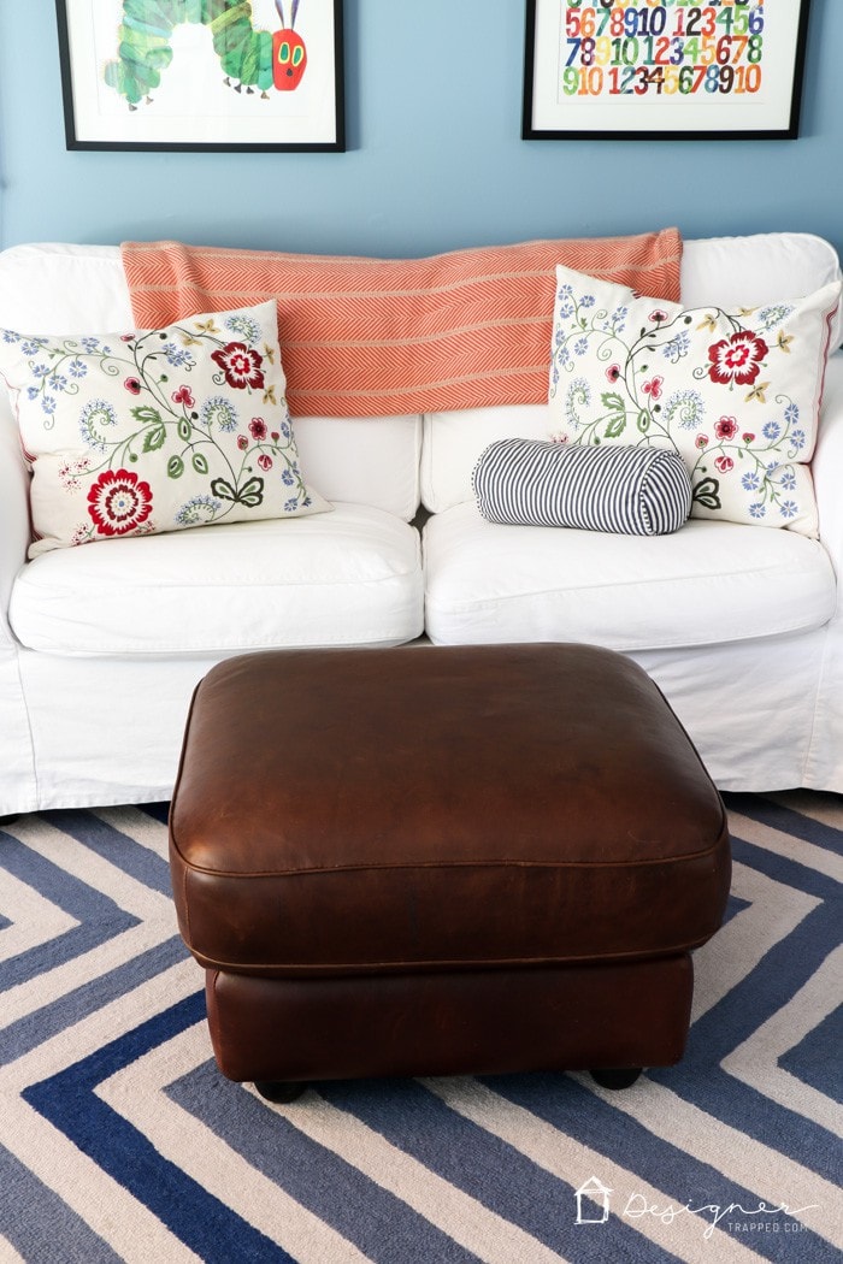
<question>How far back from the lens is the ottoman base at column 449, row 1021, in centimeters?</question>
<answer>Around 223.4 centimeters.</answer>
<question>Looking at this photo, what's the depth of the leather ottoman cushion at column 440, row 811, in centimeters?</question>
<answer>About 215.4 centimeters.</answer>
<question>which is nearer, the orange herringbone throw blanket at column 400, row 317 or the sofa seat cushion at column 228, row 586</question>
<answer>The sofa seat cushion, it seems.</answer>
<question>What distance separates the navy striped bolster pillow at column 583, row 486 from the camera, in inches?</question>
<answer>Close to 117.3 inches.</answer>
